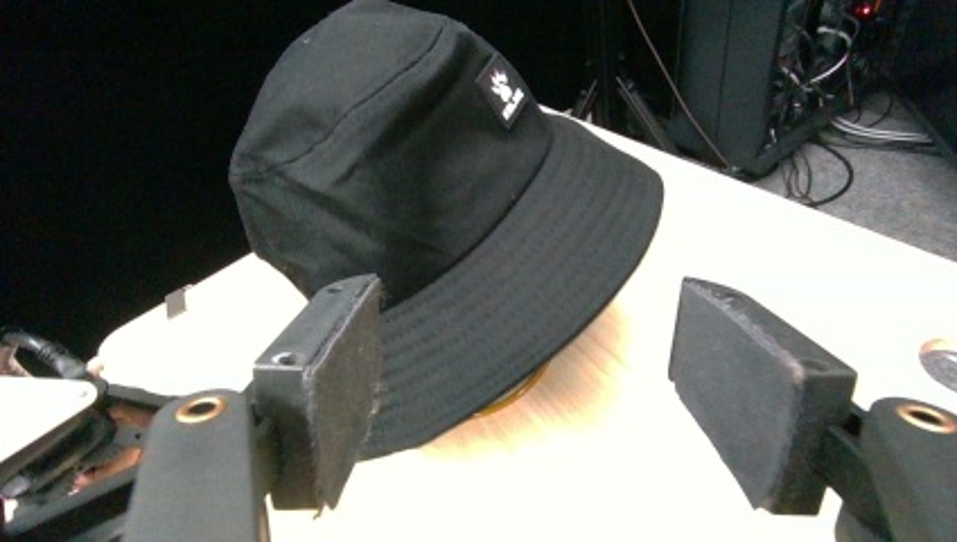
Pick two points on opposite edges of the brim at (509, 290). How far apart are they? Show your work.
Actual span ≈ 21.7 cm
Edges: (365, 459), (627, 154)
Span in pixels = √((627 − 365)² + (459 − 154)²) = 402 px
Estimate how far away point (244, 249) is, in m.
1.24
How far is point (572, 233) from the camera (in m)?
0.24
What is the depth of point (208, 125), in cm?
105.3
